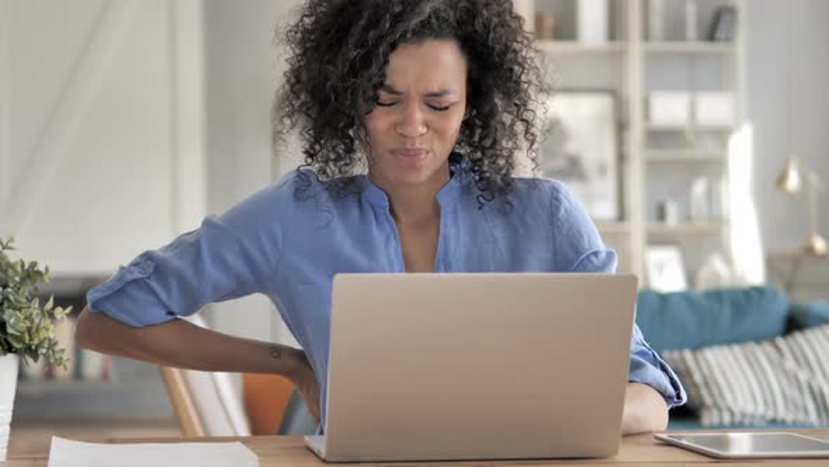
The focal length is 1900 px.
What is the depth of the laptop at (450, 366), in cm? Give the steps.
Edges: (327, 368), (629, 366)
Real span ≈ 35.0 cm
Span in pixels = √((629 - 327)² + (368 - 366)²) = 302 px
Depth = focal length × real span / span in pixels = 1900 × 35.0 / 302 = 220.2 cm
